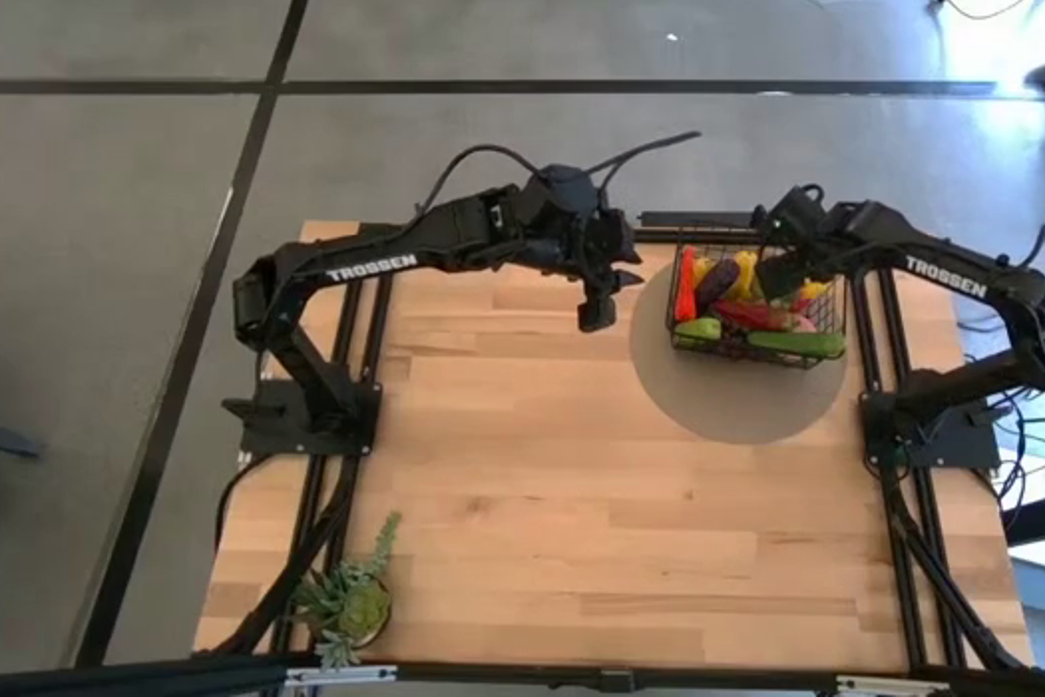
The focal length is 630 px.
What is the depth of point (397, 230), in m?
0.68
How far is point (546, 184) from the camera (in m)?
0.66
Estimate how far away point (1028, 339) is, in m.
0.67
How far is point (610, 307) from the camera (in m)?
0.76
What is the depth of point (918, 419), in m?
0.92
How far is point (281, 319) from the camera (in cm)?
67.2
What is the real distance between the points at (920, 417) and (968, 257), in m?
0.29
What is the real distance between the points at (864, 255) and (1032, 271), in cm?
17.2
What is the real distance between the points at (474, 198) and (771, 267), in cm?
46.7
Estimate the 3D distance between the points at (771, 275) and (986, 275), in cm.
30.9
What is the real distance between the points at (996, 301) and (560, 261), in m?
0.48
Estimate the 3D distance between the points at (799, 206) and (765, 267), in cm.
14.0
